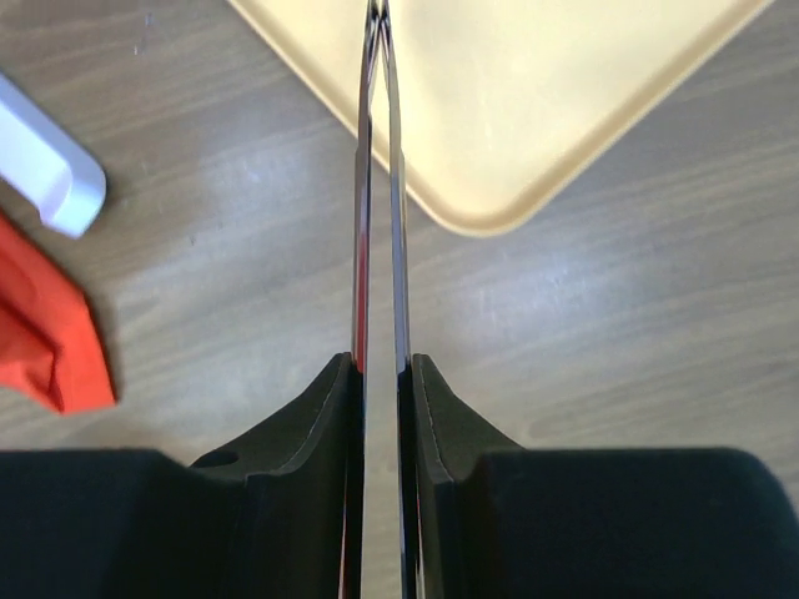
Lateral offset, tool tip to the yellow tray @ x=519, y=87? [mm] 62 millimetres right
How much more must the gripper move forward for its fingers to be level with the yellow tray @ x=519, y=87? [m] about 0.144 metres
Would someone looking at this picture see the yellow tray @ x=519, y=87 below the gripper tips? no
